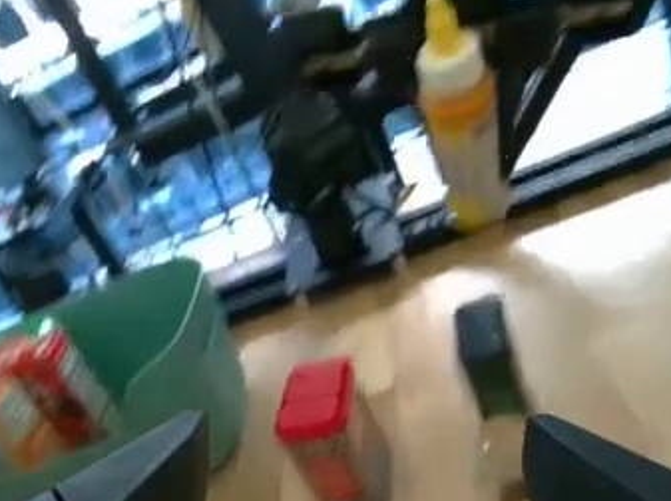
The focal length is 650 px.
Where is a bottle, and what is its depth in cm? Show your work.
Position in the image: (454, 76)
Edges: (424, 113), (495, 103)
Span in the image = √((495 - 424)² + (113 - 103)²) = 72 px
Real span ≈ 3.3 cm
Distance from the camera = focal length · real span / span in the image = 650 · 3.3 / 72 = 29.8 cm
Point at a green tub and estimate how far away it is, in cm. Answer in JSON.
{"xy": [146, 325], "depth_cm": 60.4}
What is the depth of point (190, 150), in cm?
107.6
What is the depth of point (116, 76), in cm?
110.7
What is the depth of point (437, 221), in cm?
64.5
